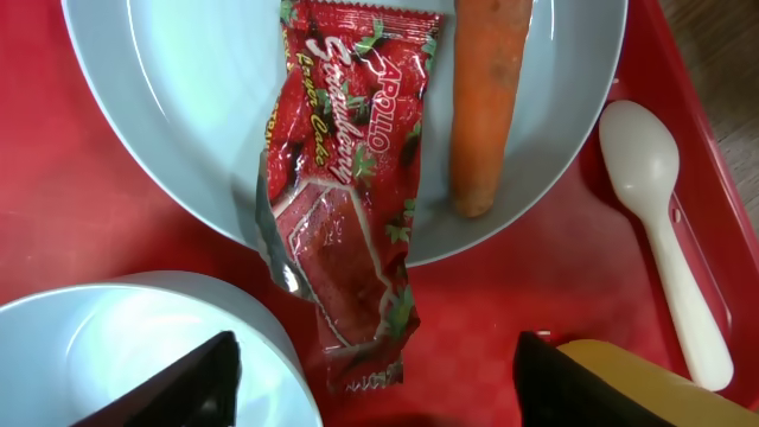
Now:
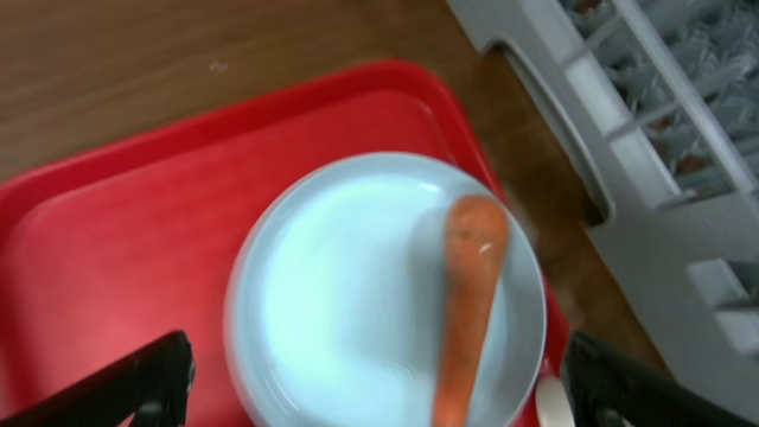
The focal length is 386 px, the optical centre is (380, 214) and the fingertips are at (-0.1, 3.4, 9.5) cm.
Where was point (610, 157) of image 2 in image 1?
out of view
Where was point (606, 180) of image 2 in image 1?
out of view
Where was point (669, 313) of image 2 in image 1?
out of view
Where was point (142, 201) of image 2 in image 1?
out of view
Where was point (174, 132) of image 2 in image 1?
out of view
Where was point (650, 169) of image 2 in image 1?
out of view
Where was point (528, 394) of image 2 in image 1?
[591, 123]
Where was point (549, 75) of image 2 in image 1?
out of view
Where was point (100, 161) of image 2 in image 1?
out of view
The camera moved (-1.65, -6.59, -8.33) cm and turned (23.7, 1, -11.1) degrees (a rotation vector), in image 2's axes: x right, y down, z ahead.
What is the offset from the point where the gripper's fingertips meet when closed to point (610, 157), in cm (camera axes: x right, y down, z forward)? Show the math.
Same point in image 1: out of view, so can't triangulate
Depth by eye ≈ 23.6 cm
Right of the camera = (x − centre x) × depth / focal length = (610 − 380) × 23.6 / 386 = 14.1 cm
Down from the camera = (y − centre y) × depth / focal length = (157 − 214) × 23.6 / 386 = -3.5 cm
Offset = (right, down, depth) − fingertips = (14.1, -3.5, 23.6) − (-0.1, 3.4, 9.5) = (14.2, -6.9, 14.1) cm
Between the fingers? no
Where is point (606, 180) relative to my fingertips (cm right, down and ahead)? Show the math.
Same point in image 1: out of view, so can't triangulate
Depth by eye ≈ 24.6 cm
Right of the camera = (x − centre x) × depth / focal length = (606 − 380) × 24.6 / 386 = 14.4 cm
Down from the camera = (y − centre y) × depth / focal length = (180 − 214) × 24.6 / 386 = -2.2 cm
Offset = (right, down, depth) − fingertips = (14.4, -2.2, 24.6) − (-0.1, 3.4, 9.5) = (14.5, -5.6, 15.1) cm
Between the fingers? no
